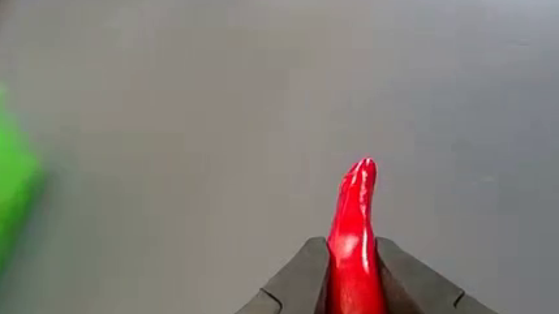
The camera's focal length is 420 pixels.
I need the depth offset of pixel (140,170) relative to pixel (216,291), please. (Unit: m) 0.046 m
Compute the depth of pixel (51,38) in camera coordinates. (Unit: m) 0.314 m
Let me know the depth of the red chili pepper at (355,257). (Unit: m) 0.092 m
Depth to pixel (386,51), please. (Unit: m) 0.247 m
